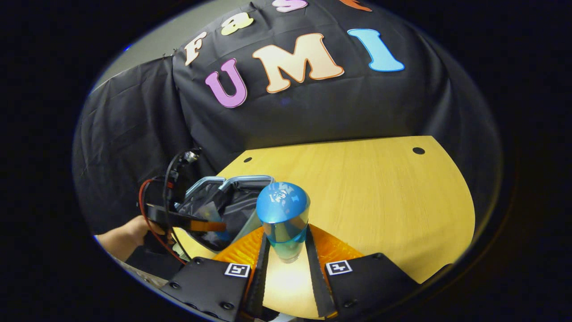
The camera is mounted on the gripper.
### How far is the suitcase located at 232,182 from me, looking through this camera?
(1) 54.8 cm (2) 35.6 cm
(1)

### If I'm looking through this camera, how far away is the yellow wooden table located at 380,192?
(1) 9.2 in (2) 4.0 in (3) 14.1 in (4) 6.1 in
(3)

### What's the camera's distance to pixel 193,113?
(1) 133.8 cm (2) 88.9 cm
(2)

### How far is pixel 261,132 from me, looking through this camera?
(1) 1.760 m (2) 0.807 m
(2)

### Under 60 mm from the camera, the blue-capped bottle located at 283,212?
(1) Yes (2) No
(2)

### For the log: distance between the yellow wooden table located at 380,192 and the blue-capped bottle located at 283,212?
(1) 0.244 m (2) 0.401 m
(2)

